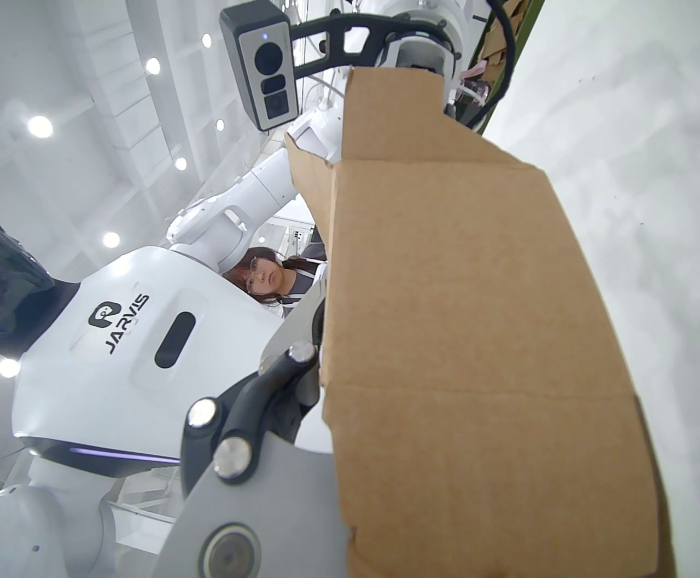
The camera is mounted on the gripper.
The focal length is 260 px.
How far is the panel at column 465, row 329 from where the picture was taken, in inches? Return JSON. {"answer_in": 2.5}
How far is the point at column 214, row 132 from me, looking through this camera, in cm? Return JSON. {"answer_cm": 517.2}
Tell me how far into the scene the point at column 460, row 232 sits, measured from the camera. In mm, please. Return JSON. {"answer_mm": 77}
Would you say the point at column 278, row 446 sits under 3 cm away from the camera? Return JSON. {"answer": false}
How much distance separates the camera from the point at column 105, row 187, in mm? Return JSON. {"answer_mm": 3751}
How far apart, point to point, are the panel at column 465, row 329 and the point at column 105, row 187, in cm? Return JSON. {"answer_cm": 529.8}
